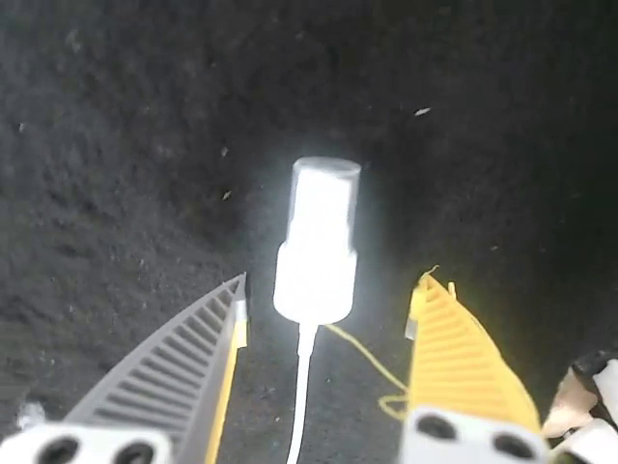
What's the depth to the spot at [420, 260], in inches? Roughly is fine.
6 in.
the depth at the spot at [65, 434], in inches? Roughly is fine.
3 in.
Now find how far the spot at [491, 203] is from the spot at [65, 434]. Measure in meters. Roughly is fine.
0.12 m.
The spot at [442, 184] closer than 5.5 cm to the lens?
Nope.
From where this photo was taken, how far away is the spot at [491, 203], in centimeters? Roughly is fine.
13 cm.
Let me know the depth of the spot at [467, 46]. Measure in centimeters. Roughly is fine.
12 cm.
